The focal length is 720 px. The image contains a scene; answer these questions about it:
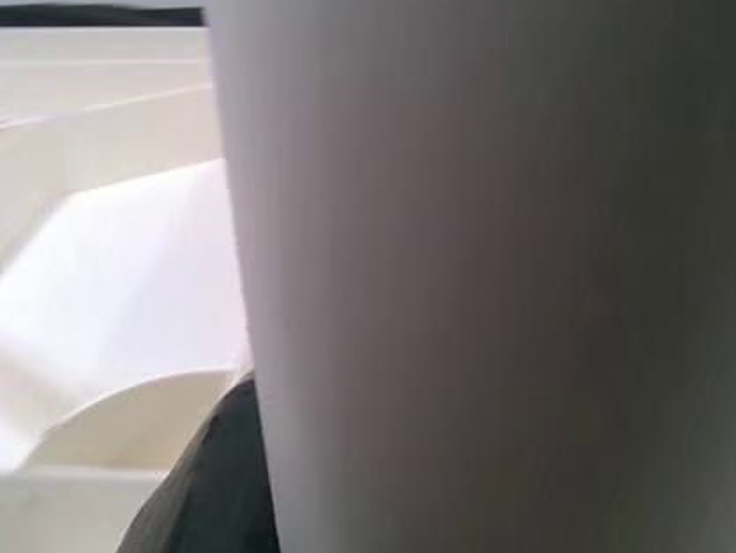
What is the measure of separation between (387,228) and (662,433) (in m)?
0.026

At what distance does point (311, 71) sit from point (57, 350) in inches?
7.04

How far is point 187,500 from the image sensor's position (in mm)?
62

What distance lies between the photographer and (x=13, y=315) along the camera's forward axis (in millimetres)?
218

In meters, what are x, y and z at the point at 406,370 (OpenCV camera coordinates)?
(0.003, 0.007, 0.055)

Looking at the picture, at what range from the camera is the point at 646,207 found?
0.150 feet

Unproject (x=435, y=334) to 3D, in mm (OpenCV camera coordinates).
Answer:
(5, 4, 53)

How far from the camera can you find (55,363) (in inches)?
7.78

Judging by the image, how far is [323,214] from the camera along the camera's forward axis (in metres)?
0.052

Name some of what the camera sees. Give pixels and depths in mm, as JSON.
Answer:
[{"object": "leg shaft", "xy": [572, 283], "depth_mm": 48}]

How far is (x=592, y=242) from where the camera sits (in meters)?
0.047

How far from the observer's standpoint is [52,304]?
22.2 cm

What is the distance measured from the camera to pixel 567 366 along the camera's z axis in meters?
0.051

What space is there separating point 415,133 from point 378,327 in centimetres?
1.5
